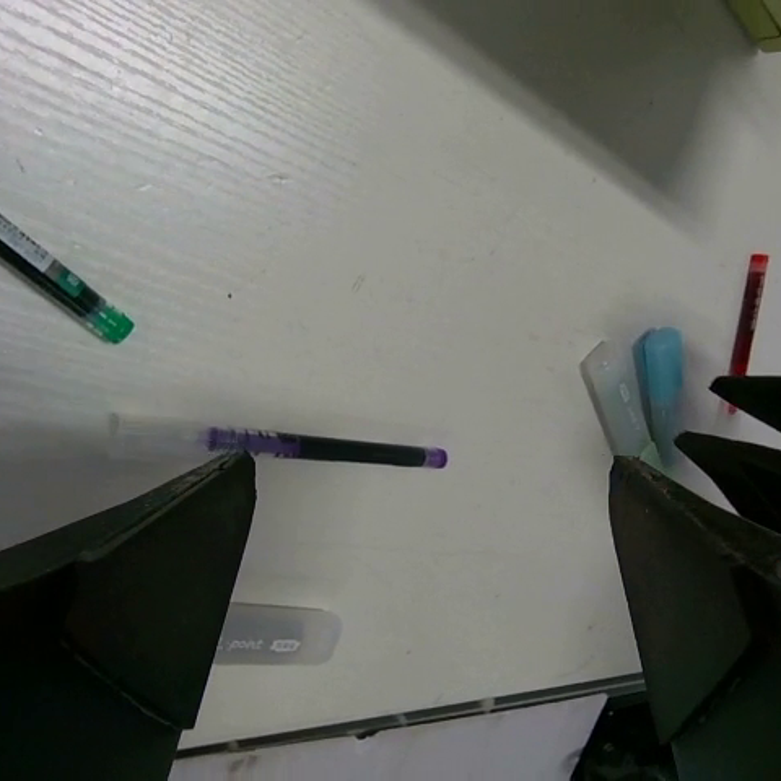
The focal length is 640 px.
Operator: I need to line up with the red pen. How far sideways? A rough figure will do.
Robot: 0.21 m right
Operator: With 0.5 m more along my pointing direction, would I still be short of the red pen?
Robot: nope
